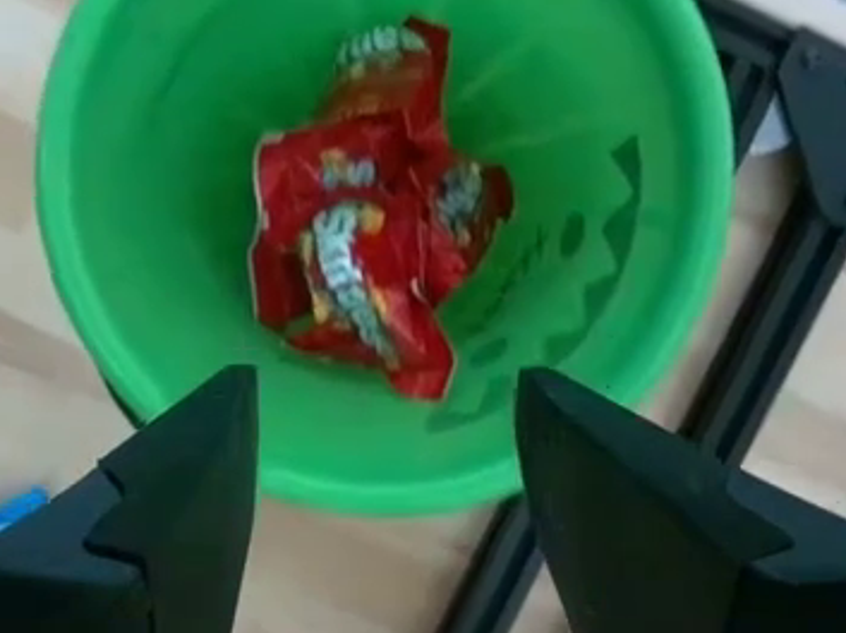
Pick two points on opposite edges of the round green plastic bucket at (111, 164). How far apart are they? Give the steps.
Real span ≈ 16.7 cm
Opposite edges: (37, 183), (732, 183)
Span in pixels = 732 - 37 = 695 px
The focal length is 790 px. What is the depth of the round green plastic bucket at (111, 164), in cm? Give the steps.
Distance = focal length * real span / span in pixels = 790 * 16.7 / 695 = 19.0 cm
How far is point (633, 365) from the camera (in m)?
0.19
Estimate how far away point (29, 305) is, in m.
0.32
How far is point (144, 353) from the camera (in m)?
0.20
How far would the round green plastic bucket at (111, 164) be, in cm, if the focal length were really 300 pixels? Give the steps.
Distance = focal length * real span / span in pixels = 300 * 16.7 / 695 = 7.2 cm
